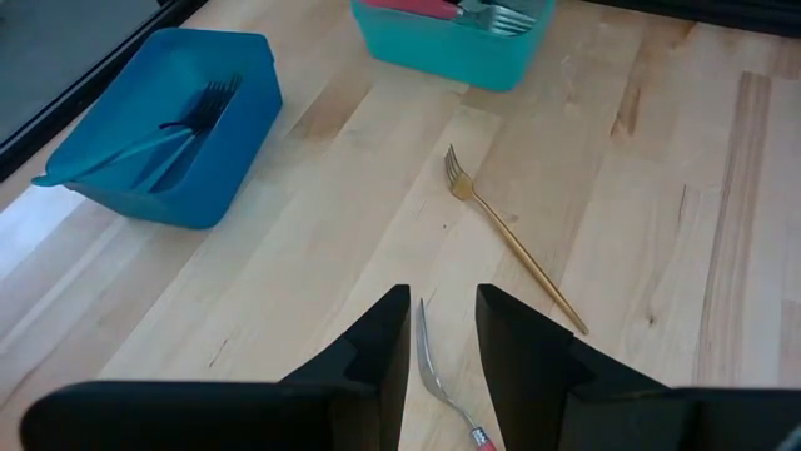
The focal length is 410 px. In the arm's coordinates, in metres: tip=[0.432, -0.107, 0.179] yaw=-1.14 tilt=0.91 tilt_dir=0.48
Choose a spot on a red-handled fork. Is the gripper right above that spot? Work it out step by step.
Red-handled fork: pixel (427, 366)
Going straight down, the gripper lands at: (435, 406)
Offset right in the image ≈ -0.005 m
Offset up in the image ≈ 0.025 m
Image right, in the arm's axes = (cos(yaw), sin(yaw)) = (cos(-1.14), sin(-1.14)) = (0.418, -0.909)
Image up, in the arm's axes = (-sin(yaw), cos(yaw)) = (0.909, 0.418)
Move = offset right · image right + offset up · image up = -0.005 · (0.418, -0.909) + 0.025 · (0.909, 0.418) = (0.021, 0.015) m
Goal = tip + move = (0.432, -0.107) + (0.021, 0.015) = (0.453, -0.092) m
Distance to move = √(0.021² + 0.015²) = 0.026 m
Lined up (within 0.02 m)? 0.026 ≥ 0.02, so no
